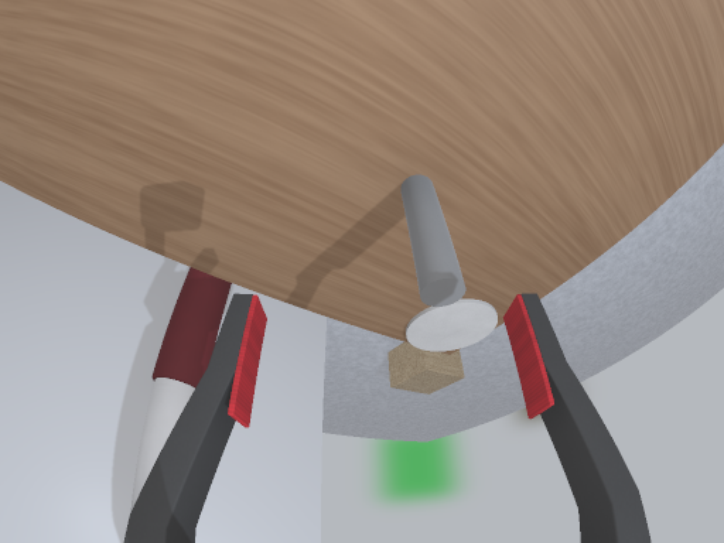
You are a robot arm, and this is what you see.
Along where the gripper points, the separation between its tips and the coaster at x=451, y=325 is 10.4 centimetres.
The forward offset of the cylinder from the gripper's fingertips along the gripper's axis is 4.7 centimetres.
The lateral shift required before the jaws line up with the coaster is 8.1 centimetres to the right.
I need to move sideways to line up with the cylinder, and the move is 2.3 centimetres to the right.
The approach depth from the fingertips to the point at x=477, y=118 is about 10.6 centimetres.
